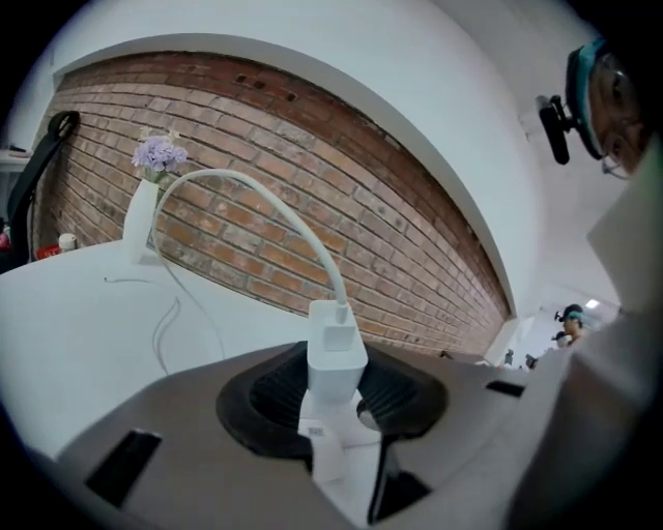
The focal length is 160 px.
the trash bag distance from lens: Trash bag not visible
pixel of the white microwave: Not in the image
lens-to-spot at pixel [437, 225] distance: 24 inches
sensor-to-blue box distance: Can't see any blue box
